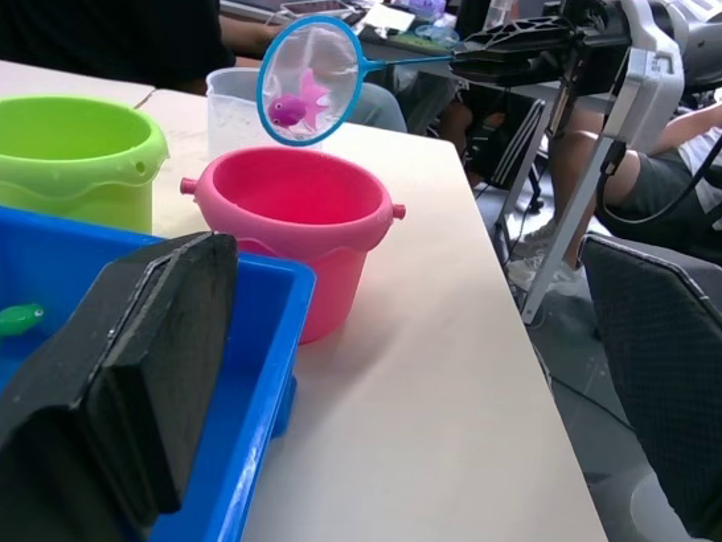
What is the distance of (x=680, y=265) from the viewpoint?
72 mm

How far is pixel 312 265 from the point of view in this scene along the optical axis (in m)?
0.267

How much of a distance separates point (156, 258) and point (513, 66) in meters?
0.312

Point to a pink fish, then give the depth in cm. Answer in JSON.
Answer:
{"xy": [296, 101], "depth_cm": 33.5}

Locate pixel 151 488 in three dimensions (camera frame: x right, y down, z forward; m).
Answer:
(-0.027, 0.028, 0.067)

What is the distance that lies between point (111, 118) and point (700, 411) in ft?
1.193

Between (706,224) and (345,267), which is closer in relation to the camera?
(345,267)

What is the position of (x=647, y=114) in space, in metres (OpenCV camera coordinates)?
(0.155, -0.085, 0.275)

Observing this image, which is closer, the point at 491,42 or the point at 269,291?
the point at 269,291

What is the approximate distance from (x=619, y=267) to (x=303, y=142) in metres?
0.284

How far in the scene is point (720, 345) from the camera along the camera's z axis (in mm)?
61

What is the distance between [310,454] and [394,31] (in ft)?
3.473

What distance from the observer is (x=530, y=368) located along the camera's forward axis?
0.337 m

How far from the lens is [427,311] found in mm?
370

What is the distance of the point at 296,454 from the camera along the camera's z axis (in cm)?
25.0

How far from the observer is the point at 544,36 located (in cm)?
31.7

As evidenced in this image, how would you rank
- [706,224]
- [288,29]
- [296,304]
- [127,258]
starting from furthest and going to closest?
[706,224] > [288,29] > [296,304] > [127,258]

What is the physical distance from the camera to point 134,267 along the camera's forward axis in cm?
7.2
